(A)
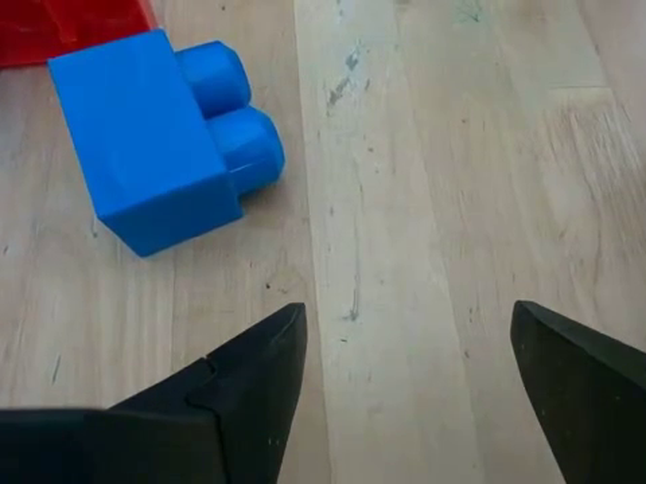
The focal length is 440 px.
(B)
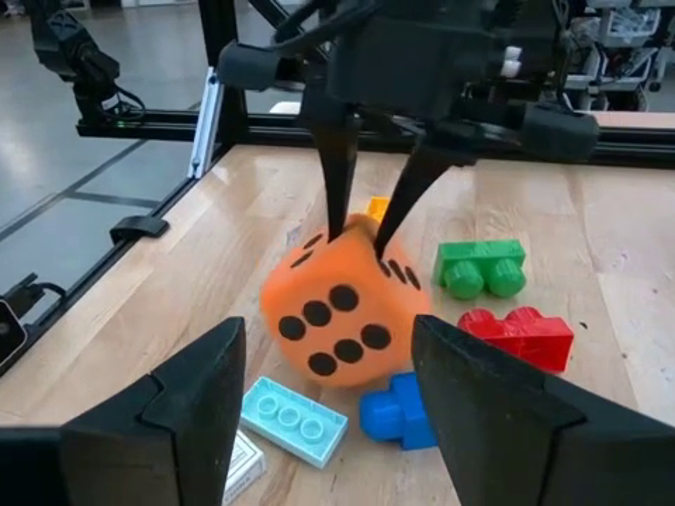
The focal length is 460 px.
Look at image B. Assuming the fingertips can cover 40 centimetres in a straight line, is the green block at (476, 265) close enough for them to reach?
yes
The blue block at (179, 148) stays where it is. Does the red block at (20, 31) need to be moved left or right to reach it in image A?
right
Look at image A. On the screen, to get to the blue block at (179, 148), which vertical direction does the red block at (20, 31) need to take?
down
